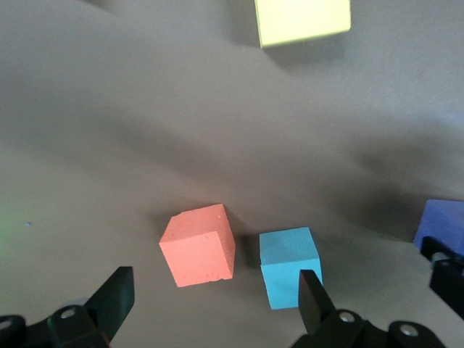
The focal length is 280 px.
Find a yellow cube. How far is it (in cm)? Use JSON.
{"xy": [286, 21], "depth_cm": 19.7}
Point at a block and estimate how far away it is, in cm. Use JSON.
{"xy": [288, 251], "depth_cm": 29.5}
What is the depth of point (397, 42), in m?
0.250
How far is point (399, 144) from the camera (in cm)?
28.5
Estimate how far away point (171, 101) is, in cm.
28.3
